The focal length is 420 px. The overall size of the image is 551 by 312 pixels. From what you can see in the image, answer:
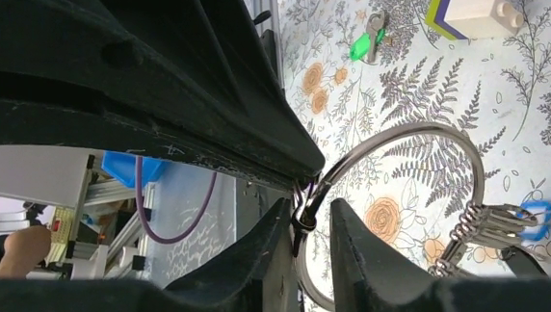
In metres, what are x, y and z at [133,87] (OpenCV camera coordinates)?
(-0.037, -0.018, 0.113)

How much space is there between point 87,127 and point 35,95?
0.015m

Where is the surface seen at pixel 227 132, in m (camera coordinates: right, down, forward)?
(-0.014, -0.007, 0.130)

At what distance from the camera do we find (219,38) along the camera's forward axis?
0.507 feet

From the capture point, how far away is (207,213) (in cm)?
64.6

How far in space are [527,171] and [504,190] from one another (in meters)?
0.018

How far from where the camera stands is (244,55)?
15.5cm

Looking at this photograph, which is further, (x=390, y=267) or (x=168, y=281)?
(x=168, y=281)

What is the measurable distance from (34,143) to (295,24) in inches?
19.20

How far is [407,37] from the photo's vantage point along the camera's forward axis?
14.23 inches

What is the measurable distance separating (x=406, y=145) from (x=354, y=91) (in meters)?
0.100

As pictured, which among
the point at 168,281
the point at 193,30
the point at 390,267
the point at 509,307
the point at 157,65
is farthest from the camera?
the point at 168,281

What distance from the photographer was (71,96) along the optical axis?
115 millimetres

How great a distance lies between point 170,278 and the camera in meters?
0.711

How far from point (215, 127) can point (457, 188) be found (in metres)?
0.210

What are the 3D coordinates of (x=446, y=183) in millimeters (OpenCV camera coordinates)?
(121, 19, 286)

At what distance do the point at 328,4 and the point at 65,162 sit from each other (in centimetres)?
224.2

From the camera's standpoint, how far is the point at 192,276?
7.9cm

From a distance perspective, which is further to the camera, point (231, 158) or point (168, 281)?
point (168, 281)

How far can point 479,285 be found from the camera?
0.032m

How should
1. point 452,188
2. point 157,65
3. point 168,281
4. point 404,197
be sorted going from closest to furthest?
point 157,65 → point 452,188 → point 404,197 → point 168,281

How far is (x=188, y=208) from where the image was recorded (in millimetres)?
727
